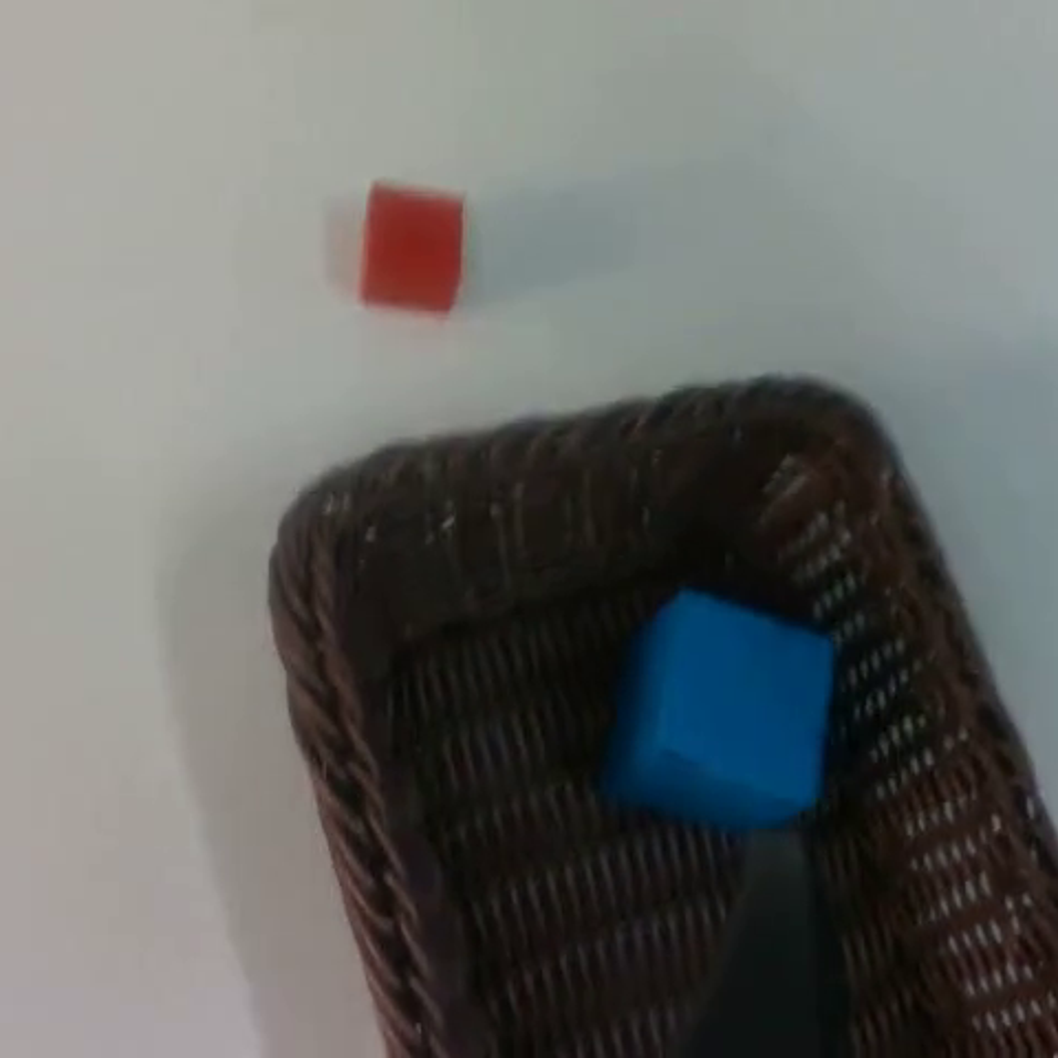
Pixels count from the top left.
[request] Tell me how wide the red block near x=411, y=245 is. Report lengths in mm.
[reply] 31mm
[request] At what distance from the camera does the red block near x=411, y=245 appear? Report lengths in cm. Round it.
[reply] 42cm
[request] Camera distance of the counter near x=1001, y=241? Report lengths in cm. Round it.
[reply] 54cm
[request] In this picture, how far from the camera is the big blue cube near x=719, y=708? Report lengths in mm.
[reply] 364mm
